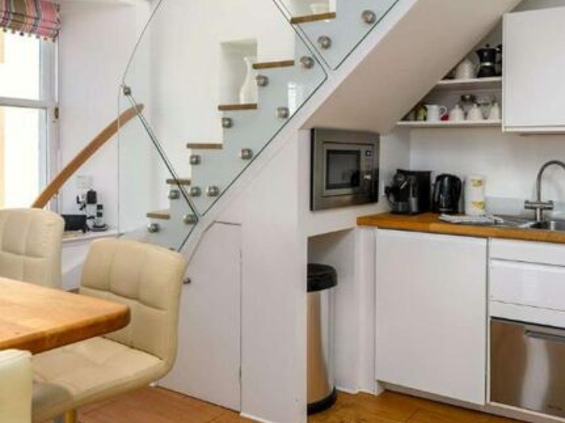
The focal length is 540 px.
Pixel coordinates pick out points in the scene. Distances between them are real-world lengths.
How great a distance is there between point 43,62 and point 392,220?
127 inches

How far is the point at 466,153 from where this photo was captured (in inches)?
123

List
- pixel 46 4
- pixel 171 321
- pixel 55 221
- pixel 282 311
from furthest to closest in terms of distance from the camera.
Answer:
pixel 46 4, pixel 282 311, pixel 55 221, pixel 171 321

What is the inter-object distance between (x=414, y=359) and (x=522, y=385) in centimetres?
56

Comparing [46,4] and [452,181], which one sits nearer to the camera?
[452,181]

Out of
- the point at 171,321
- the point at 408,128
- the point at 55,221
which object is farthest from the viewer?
the point at 408,128

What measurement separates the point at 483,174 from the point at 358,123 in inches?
34.4

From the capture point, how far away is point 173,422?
2.78 m

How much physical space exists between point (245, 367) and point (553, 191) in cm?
190

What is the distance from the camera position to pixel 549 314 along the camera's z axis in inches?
90.7

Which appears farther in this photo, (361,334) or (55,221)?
(361,334)

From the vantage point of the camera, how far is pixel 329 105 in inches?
98.0

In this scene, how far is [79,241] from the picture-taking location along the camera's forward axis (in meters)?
4.14

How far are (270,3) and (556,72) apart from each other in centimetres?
145

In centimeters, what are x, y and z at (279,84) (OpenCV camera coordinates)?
(0, -61, 260)

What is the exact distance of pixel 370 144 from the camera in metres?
2.97

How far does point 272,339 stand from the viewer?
2.68 m

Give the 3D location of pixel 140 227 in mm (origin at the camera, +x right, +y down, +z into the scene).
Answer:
(-738, 78, 3161)

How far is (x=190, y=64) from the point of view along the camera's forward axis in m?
2.91

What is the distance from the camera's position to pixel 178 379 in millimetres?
3108

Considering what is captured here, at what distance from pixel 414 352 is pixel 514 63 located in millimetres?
1586

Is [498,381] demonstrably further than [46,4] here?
No

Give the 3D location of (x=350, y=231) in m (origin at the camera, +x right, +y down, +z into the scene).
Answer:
(0.38, 0.11, 2.91)
